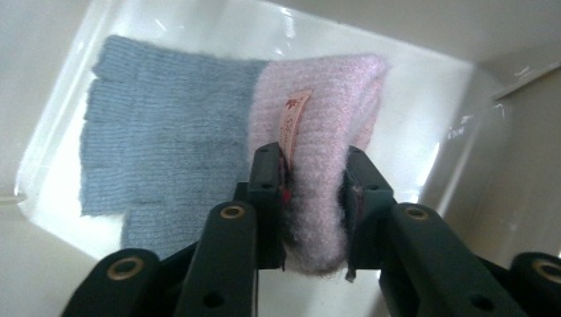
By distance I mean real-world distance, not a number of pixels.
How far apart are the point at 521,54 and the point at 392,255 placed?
0.403 ft

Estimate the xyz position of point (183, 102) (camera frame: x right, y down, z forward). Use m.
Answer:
(-0.049, -0.029, 0.145)

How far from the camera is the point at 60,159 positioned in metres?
0.17

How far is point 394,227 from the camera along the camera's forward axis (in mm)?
68

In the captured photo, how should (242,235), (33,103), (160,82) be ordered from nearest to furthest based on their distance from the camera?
(242,235)
(160,82)
(33,103)

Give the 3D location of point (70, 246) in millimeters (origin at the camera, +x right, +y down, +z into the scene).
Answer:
(-123, 52, 168)

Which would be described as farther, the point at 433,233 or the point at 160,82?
the point at 160,82

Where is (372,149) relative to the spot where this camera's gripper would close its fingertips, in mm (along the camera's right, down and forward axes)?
(36, -12, 29)

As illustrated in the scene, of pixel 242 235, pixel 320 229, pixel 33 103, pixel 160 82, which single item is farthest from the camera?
pixel 33 103

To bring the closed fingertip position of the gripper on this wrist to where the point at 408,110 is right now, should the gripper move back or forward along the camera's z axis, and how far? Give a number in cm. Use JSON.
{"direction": "forward", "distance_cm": 2.7}

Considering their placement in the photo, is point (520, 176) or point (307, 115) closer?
point (307, 115)

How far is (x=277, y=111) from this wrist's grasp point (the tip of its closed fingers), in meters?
0.03

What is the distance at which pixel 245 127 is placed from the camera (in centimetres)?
12.1

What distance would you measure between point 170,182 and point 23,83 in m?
0.12

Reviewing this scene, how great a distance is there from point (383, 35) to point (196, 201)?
122mm

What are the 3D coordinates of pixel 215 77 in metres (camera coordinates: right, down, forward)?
(-0.034, -0.042, 0.148)

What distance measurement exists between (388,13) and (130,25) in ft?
0.49

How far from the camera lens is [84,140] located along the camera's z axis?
0.492ft

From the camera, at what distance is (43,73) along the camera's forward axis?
0.17 m

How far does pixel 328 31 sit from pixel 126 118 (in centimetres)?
11.6

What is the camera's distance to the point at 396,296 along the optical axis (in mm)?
67

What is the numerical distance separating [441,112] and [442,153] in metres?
0.02

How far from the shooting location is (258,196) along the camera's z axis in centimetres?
7.3

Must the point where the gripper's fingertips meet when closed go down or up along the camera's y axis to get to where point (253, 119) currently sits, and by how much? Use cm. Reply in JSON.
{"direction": "up", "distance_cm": 2.3}

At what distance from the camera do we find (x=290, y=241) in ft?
0.29

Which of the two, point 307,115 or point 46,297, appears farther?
point 46,297

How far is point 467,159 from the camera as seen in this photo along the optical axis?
0.439ft
